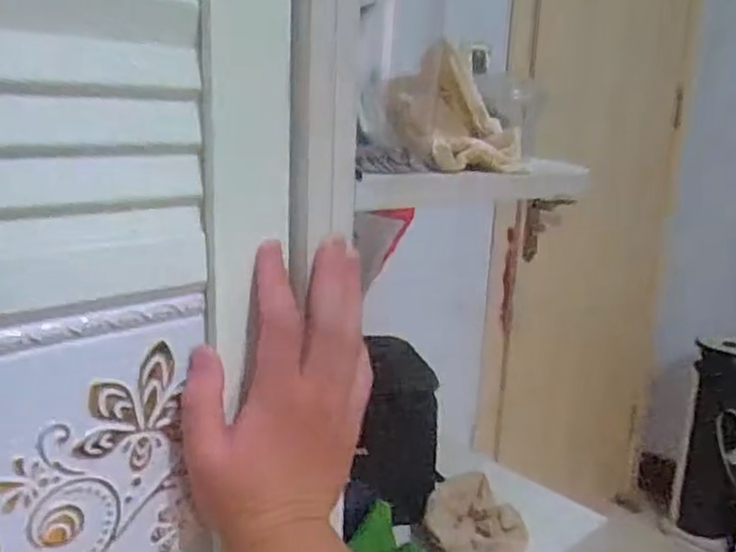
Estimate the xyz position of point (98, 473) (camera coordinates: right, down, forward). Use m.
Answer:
(-0.129, 0.094, 0.325)

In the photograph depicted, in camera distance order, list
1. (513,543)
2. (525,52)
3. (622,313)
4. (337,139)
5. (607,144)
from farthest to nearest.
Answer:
(622,313) > (607,144) > (525,52) > (513,543) > (337,139)

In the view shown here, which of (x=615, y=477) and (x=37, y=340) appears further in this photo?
(x=615, y=477)

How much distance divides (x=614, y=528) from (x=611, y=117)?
4.255 ft

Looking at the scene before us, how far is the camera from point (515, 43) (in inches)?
53.42

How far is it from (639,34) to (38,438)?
164.8cm

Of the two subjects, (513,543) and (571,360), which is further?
(571,360)

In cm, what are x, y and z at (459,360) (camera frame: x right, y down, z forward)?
(19.3, 17.8, 143.8)

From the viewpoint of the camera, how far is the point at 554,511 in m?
0.771

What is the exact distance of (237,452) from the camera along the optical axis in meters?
0.334

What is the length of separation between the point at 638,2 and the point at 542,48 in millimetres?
235

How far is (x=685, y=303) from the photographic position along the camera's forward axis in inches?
72.29

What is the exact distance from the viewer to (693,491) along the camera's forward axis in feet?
6.400

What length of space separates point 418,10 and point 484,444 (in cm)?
91.6

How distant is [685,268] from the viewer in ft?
6.054

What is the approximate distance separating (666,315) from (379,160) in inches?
66.22

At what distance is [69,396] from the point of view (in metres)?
0.309

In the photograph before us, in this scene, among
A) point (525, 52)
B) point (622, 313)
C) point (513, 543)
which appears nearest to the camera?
point (513, 543)

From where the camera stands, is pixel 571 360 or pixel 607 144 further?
pixel 571 360

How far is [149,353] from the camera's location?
331 millimetres

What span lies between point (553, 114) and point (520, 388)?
38.79 inches

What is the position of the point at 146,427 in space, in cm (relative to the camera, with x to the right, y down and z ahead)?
(-11.0, 7.5, 33.8)

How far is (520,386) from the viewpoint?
2327mm
